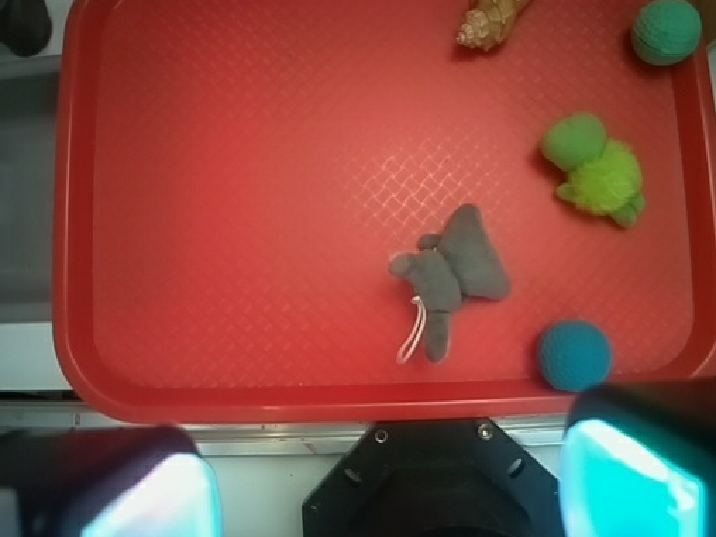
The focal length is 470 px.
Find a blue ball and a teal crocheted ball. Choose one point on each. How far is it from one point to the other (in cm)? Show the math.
Blue ball: pixel (574, 354), depth: about 26.5 cm
Teal crocheted ball: pixel (665, 31), depth: about 26.7 cm
Offset across the image: about 20.2 cm
Depth offset = 26.7 - 26.5 = 0.2 cm
Straight-line distance = sqrt(offset across the image^2 + depth offset^2) = sqrt(20.2^2 + 0.2^2) = 20.2 cm
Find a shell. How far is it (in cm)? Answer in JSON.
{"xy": [496, 16], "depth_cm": 27.3}
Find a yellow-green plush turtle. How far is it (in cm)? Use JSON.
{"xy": [595, 168], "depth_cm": 26.4}
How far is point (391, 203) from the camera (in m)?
0.285
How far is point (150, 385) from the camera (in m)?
0.278
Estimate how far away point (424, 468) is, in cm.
26.6
